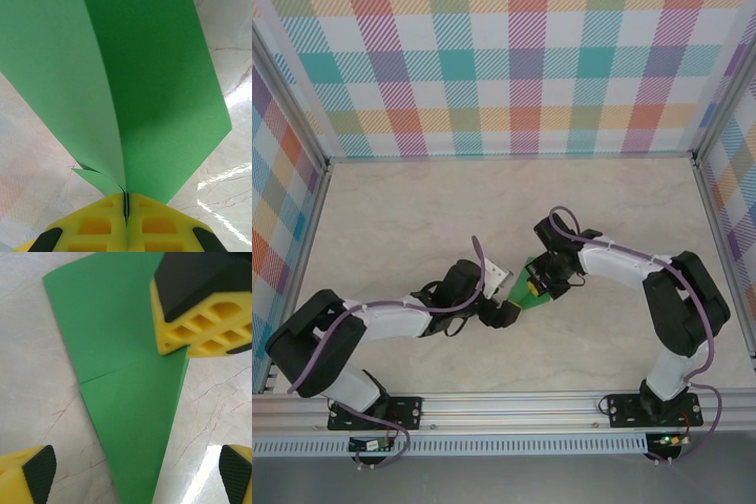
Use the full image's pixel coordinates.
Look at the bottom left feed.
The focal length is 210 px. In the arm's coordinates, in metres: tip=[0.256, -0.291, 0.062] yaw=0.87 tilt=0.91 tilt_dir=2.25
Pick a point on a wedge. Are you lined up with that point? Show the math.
Wedge: pixel (127, 409)
Going straight down, the gripper lands at: (120, 461)
Gap right in the picture: about 0.003 m
Gap up in the picture: about 0.032 m
Picture right, in the arm's axes = (cos(yaw), sin(yaw)) = (cos(0.87), sin(0.87)) = (0.645, 0.764)
Picture up, in the arm's axes = (-sin(yaw), cos(yaw)) = (-0.764, 0.645)
Move = gap right * picture right + gap up * picture up = 0.003 * (0.645, 0.764) + 0.032 * (-0.764, 0.645) = (-0.023, 0.023) m
Target = tip + move = (0.256, -0.291) + (-0.023, 0.023) = (0.233, -0.268) m
Distance to move = sqrt((-0.023)^2 + 0.023^2) = 0.033 m
Lined up (within 0.02 m)? 0.033 >= 0.02, so no
